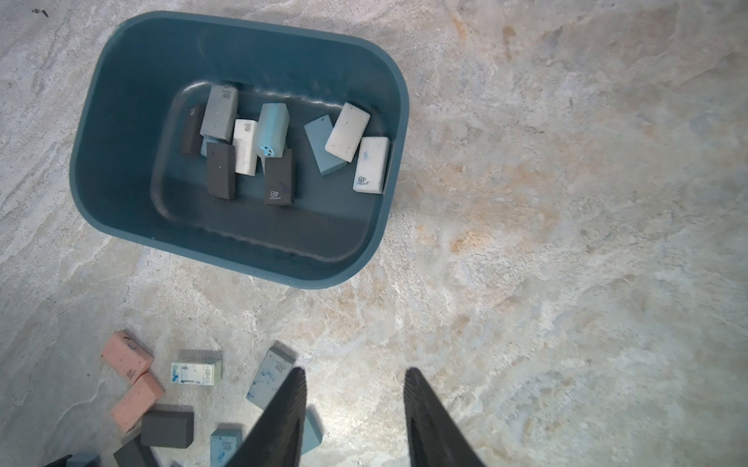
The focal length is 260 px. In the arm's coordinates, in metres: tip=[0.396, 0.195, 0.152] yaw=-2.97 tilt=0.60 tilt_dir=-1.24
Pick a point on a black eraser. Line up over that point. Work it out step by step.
Black eraser: at (222, 156)
Spot straight below the gripper: (375, 318)
Offset right in the image ≈ -0.133 m
Offset up in the image ≈ 0.129 m
Image right, in the arm's axes = (cos(yaw), sin(yaw)) = (cos(-2.97), sin(-2.97)) = (-0.985, -0.171)
Image up, in the arm's axes = (-sin(yaw), cos(yaw)) = (0.171, -0.985)
Move = offset right × image right + offset up × image up = -0.133 × (-0.985, -0.171) + 0.129 × (0.171, -0.985) = (0.153, -0.104) m
New position = tip + move = (0.396, 0.195) + (0.153, -0.104) = (0.549, 0.091) m
Length of the move = √(0.153² + (-0.104)²) = 0.185 m
Lined up to begin with (within 0.02 m)? 0.185 ≥ 0.02, so no
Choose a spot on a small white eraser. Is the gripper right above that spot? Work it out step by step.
Small white eraser: at (351, 122)
Spot straight below the gripper: (375, 318)
Offset right in the image ≈ -0.020 m
Offset up in the image ≈ 0.156 m
Image right, in the arm's axes = (cos(yaw), sin(yaw)) = (cos(-2.97), sin(-2.97)) = (-0.985, -0.171)
Image up, in the arm's axes = (-sin(yaw), cos(yaw)) = (0.171, -0.985)
Move = offset right × image right + offset up × image up = -0.020 × (-0.985, -0.171) + 0.156 × (0.171, -0.985) = (0.046, -0.150) m
New position = tip + move = (0.396, 0.195) + (0.046, -0.150) = (0.442, 0.045) m
Length of the move = √(0.046² + (-0.150)²) = 0.157 m
Lined up (within 0.02 m)? 0.157 ≥ 0.02, so no
